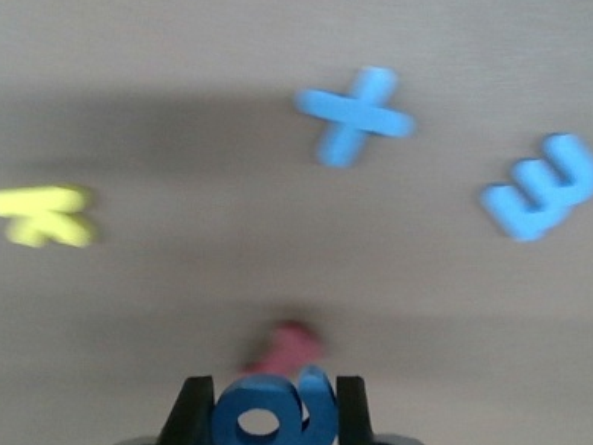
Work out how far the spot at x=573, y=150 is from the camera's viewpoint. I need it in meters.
0.195 m
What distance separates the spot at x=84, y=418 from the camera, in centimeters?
23.1 cm
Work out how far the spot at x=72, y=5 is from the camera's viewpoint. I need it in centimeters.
19.8 cm
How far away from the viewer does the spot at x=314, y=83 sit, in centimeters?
19.9 cm
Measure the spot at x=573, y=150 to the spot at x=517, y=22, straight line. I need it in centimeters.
4.7 cm
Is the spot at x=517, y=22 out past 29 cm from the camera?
no
